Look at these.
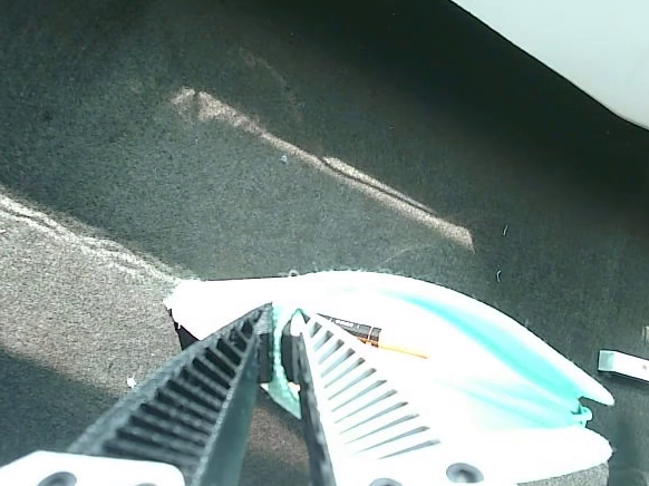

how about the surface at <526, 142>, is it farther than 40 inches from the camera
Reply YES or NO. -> NO.
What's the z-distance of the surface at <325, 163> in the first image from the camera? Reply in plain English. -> The range from the camera to the surface at <325, 163> in the first image is 14 inches.
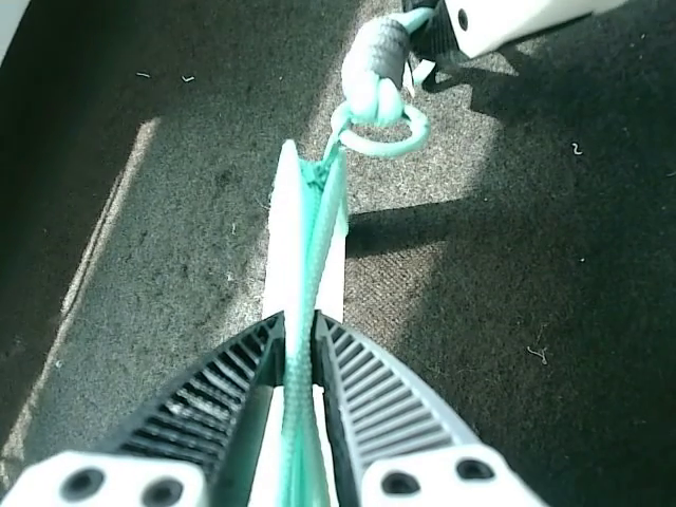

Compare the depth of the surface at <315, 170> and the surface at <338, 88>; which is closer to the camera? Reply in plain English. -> Looking at the surface at <315, 170> and the surface at <338, 88>, the camera sits closer to the surface at <315, 170>.
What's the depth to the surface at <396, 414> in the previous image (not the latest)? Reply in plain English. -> Measured from the camera, the surface at <396, 414> in the previous image (not the latest) is 4 inches away.
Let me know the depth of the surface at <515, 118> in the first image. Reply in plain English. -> The estimated depth of the surface at <515, 118> in the first image from the camera is 16 inches.
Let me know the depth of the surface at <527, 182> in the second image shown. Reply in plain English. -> Seen from the camera, the surface at <527, 182> in the second image shown lies at a depth of 8 inches.
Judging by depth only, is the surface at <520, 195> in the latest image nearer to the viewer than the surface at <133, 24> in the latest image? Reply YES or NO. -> YES.
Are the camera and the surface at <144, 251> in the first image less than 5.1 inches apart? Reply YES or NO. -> NO.
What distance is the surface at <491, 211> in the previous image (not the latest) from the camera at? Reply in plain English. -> The scene depth at the surface at <491, 211> in the previous image (not the latest) is 15 inches.
